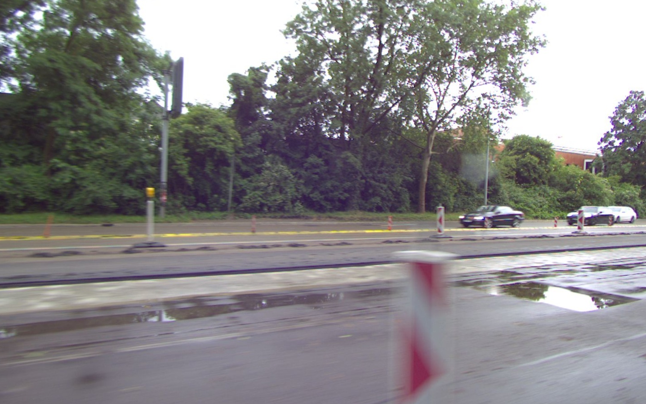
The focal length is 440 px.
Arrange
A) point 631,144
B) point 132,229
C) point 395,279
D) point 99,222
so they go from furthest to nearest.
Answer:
1. point 631,144
2. point 99,222
3. point 132,229
4. point 395,279

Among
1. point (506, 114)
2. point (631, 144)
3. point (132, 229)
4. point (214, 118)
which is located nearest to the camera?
point (132, 229)

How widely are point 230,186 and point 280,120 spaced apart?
680cm

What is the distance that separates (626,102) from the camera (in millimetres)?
56264

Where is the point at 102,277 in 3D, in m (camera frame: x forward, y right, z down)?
(7.65, -3.88, 1.28)

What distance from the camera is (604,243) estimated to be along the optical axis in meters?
17.4

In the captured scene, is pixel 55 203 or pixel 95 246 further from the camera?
pixel 55 203

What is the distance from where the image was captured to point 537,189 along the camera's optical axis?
150 ft

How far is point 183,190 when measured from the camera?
26.6m

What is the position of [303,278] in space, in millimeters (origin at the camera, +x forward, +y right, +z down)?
(8679, -393, 1449)

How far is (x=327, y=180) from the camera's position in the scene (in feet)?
93.8

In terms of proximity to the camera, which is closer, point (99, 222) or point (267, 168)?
point (99, 222)

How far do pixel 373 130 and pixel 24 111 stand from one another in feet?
73.3

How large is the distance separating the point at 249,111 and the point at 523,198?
27490 mm

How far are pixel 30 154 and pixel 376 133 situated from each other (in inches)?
871

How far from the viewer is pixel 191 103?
25.5m

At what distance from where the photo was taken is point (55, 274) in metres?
7.39

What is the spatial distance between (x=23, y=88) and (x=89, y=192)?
11517 millimetres

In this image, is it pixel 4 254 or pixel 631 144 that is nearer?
pixel 4 254

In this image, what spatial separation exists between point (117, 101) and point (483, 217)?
71.3 feet

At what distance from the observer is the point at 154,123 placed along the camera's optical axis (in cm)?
2330

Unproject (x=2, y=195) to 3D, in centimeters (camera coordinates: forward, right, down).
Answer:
(2113, -1572, -33)

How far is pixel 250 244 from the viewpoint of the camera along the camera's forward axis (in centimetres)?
1250
